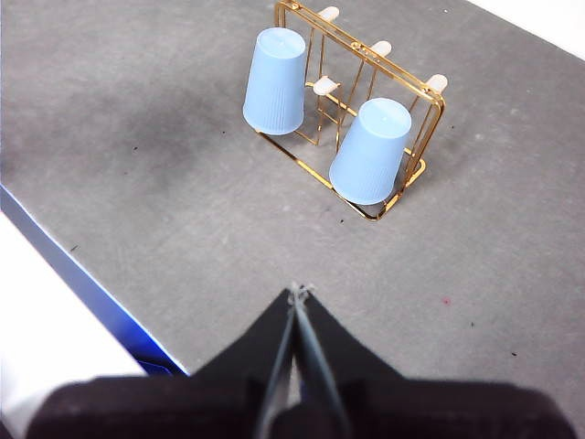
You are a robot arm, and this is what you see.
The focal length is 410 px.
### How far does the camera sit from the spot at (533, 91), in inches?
26 in, roughly.

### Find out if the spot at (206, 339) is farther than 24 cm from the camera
Yep

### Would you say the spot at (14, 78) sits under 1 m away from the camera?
Yep

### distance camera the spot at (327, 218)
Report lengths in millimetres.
Around 534 mm.

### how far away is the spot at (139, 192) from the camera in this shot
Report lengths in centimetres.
Around 53 cm.

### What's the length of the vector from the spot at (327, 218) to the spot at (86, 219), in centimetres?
It comes to 30 cm.

